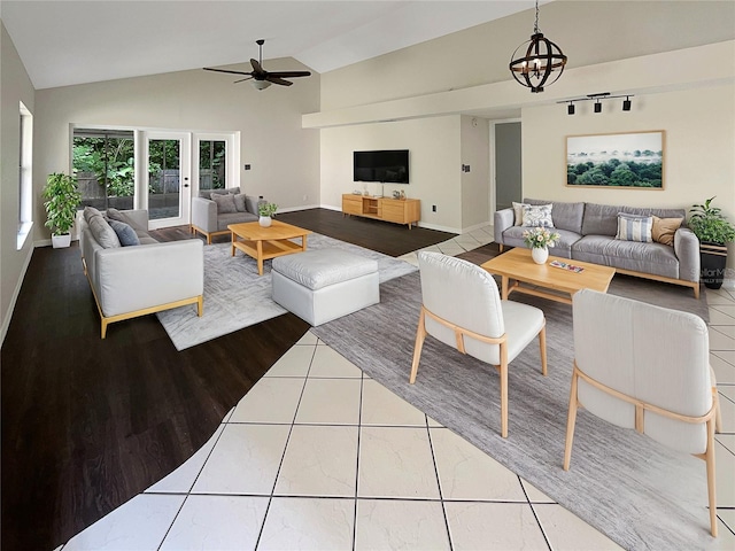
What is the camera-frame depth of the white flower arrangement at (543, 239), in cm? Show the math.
Opposite edges: (524, 238), (559, 237)
True size parallel to the image plane: about 34.5 cm
Size in pixels = sqrt((559 - 524)^2 + (238 - 237)^2) = 35 px
Focal length: about 390 px
Distance from the camera = focal length * true size / size in pixels = 390 * 34.5 / 35 = 384.4 cm
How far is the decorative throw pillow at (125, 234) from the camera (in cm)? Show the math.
Opposite edges: (108, 220), (139, 244)
True size parallel to the image plane: about 36.7 cm
Size in pixels = sqrt((139 - 108)^2 + (244 - 220)^2) = 39 px
Distance from the camera = focal length * true size / size in pixels = 390 * 36.7 / 39 = 367.0 cm
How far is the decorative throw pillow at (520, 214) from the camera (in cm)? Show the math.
Opposite edges: (521, 202), (521, 226)
True size parallel to the image plane: about 36.6 cm
Size in pixels = 226 - 202 = 24 px
Distance from the camera = focal length * true size / size in pixels = 390 * 36.6 / 24 = 594.8 cm
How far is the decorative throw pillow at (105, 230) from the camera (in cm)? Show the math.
Opposite edges: (93, 215), (113, 248)
True size parallel to the image plane: about 34.4 cm
Size in pixels = sqrt((113 - 93)^2 + (248 - 215)^2) = 39 px
Distance from the camera = focal length * true size / size in pixels = 390 * 34.4 / 39 = 344.0 cm
